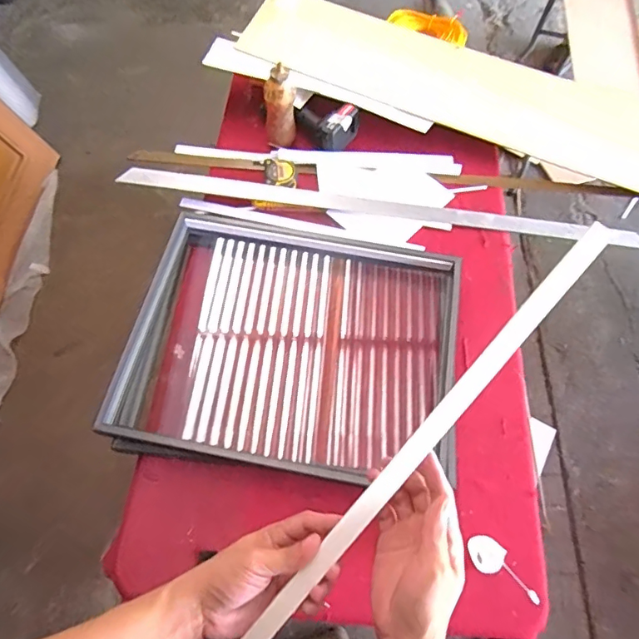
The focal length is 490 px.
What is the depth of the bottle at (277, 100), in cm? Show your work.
Opposite edges: (278, 62), (280, 147)
Physical span ≈ 16.6 cm
Apparent span = sqrt((280 - 278)^2 + (147 - 62)^2) = 85 px
Distance from the camera = focal length * physical span / apparent span = 490 * 16.6 / 85 = 95.7 cm
